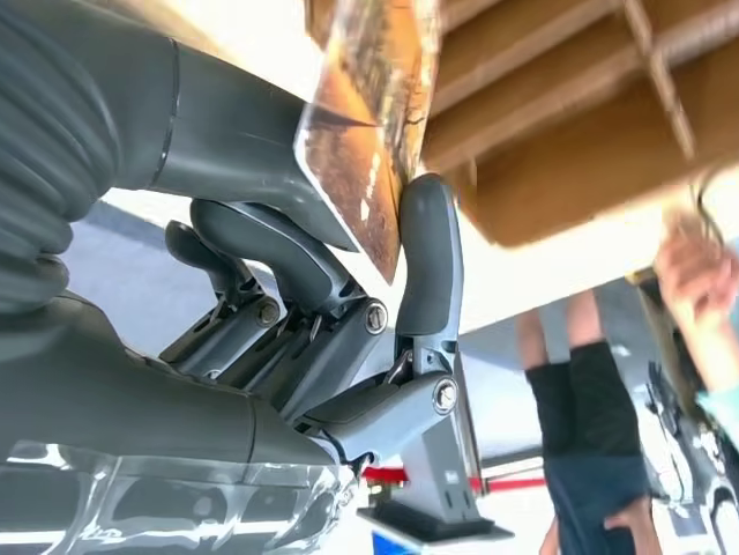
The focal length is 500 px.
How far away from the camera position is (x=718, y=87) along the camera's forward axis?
0.678 feet

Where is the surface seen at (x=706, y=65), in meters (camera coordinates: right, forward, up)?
(0.154, 0.214, 0.097)

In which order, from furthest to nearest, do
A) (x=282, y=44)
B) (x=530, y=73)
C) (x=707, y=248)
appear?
(x=707, y=248)
(x=282, y=44)
(x=530, y=73)

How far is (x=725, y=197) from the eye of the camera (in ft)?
1.533

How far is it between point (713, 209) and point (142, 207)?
1.765 ft

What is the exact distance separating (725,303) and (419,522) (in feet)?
3.615

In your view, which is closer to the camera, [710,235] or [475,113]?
[475,113]

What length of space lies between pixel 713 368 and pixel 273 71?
0.756 m

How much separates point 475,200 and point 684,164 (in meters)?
0.100

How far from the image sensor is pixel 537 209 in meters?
0.239

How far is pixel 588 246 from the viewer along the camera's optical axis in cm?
52.8

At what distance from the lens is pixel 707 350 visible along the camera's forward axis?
0.710m

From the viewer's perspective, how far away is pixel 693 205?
47.2 cm

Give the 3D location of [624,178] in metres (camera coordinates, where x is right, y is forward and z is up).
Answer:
(0.116, 0.218, 0.045)

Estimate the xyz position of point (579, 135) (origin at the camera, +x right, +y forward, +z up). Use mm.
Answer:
(106, 243, 71)

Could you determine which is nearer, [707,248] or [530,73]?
[530,73]

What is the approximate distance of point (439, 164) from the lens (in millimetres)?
225

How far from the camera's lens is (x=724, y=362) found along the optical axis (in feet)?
2.301

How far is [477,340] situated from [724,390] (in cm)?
214.3

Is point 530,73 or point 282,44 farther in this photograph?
point 282,44

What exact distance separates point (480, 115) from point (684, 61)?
104mm

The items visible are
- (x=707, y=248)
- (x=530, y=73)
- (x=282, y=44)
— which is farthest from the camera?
(x=707, y=248)

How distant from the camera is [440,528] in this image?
4.186ft
